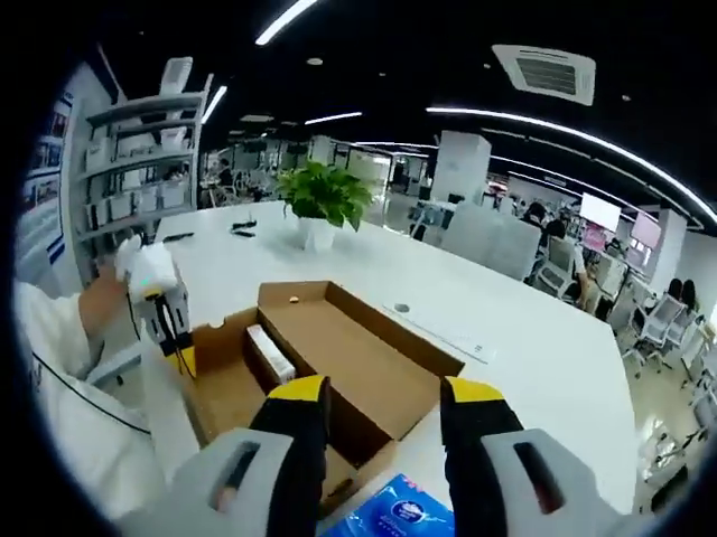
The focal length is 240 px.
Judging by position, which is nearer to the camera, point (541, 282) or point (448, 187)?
point (541, 282)

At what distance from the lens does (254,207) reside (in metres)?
1.502

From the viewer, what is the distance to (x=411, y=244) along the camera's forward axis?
1.143m

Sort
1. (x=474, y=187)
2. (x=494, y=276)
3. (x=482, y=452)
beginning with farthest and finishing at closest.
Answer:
1. (x=474, y=187)
2. (x=494, y=276)
3. (x=482, y=452)

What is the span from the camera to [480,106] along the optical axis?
104.16 inches

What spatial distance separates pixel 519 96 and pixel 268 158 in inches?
205.43

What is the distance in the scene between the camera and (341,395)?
0.231m

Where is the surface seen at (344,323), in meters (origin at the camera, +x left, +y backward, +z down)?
(0.057, -0.395, 0.088)

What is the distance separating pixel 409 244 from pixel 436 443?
957 millimetres

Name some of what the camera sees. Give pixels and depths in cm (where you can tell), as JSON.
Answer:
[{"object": "potted green plant", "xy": [325, 201], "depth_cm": 75.7}, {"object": "table", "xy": [527, 358], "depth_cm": 44.4}, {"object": "blue soft packet", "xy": [392, 509]}]

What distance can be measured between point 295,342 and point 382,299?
0.348 metres

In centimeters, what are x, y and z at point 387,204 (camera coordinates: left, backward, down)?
(-21.4, -539.9, -160.6)

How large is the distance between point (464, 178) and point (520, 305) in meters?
4.647

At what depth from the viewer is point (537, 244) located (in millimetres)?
866

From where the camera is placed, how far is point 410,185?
17.108 ft

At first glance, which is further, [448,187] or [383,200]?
[383,200]

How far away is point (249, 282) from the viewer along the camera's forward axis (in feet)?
1.901

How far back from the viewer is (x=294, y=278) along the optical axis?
652 millimetres
